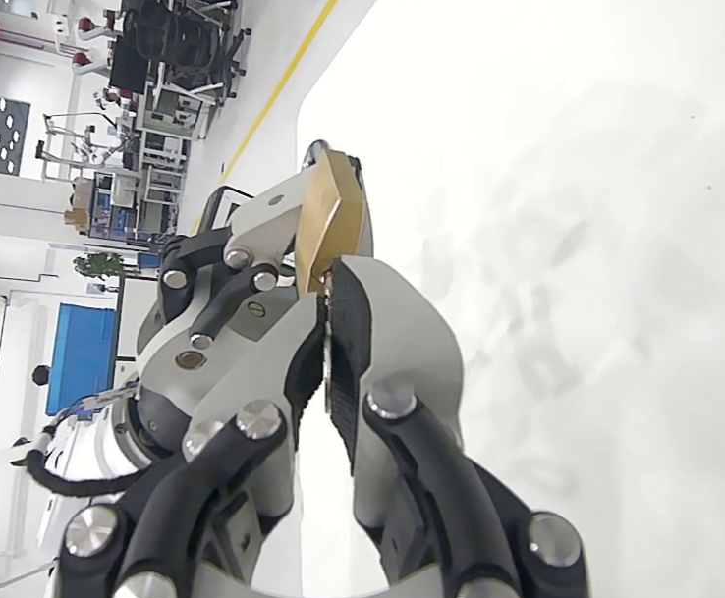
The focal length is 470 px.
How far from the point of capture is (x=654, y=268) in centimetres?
21.1

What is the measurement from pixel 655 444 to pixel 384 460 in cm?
17.4

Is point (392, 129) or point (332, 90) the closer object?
point (392, 129)

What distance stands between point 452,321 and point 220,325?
0.579 feet

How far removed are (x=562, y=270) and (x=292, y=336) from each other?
188 millimetres

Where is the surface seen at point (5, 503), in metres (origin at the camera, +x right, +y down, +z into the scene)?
(-4.262, 2.494, 5.188)

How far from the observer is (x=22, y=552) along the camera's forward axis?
5.189 metres

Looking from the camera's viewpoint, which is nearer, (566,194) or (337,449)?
(566,194)

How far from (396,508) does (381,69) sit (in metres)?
0.406

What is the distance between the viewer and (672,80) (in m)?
0.208

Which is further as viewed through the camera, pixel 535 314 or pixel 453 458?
pixel 535 314

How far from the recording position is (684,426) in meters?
0.198

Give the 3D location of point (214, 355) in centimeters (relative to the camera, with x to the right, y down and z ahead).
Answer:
(-5.8, 2.3, 19.2)

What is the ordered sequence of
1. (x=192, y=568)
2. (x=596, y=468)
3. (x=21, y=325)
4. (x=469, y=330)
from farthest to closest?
(x=21, y=325) → (x=469, y=330) → (x=596, y=468) → (x=192, y=568)

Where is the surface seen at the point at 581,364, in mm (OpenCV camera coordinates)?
(107, 31, 239)

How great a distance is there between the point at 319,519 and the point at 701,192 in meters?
0.431

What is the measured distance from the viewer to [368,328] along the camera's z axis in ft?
0.331

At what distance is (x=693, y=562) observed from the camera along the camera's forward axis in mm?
192

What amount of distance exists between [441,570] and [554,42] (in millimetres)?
275

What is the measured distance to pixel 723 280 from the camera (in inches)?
7.44

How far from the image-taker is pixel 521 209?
275 mm

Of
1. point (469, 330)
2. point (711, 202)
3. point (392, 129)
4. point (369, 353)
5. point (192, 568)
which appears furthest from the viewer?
point (392, 129)

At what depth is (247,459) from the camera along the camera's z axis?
79mm
